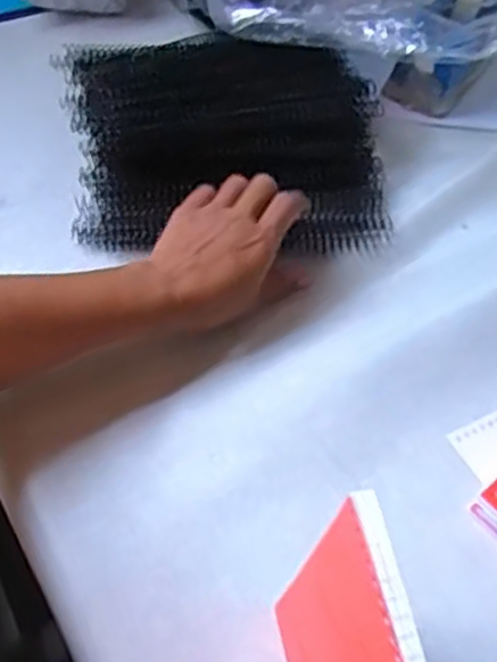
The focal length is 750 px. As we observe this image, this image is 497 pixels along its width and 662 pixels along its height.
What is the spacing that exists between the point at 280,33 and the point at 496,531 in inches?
15.39

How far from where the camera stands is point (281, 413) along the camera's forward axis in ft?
1.570

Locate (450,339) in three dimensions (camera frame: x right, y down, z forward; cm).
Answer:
(13.6, 0.4, 53.5)

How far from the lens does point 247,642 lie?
404 millimetres

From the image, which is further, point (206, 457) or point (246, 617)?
point (206, 457)

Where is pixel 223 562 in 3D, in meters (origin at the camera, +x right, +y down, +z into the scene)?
(-0.015, 0.126, 0.427)

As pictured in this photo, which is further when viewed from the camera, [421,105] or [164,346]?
[421,105]

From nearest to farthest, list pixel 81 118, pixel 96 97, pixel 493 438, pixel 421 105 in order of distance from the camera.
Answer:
pixel 493 438 → pixel 96 97 → pixel 81 118 → pixel 421 105

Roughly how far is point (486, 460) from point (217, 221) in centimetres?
22.3

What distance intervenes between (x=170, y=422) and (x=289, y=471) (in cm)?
7.7

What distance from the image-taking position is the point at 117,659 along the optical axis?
39.5 cm

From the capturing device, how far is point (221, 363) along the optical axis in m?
0.501

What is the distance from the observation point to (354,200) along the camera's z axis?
59.2 cm

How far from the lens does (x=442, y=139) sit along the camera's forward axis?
2.179 ft

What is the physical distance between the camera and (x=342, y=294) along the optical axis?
547 millimetres

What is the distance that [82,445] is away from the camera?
1.485 feet

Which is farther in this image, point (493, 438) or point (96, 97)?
point (96, 97)

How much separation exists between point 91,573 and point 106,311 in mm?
146

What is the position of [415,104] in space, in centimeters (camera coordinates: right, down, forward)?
(14.8, -20.4, 67.6)

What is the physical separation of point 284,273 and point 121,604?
245 millimetres

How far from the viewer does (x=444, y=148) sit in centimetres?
65.9

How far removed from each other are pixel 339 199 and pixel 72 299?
24.9 centimetres

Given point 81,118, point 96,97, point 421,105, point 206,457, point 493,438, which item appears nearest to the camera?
point 206,457
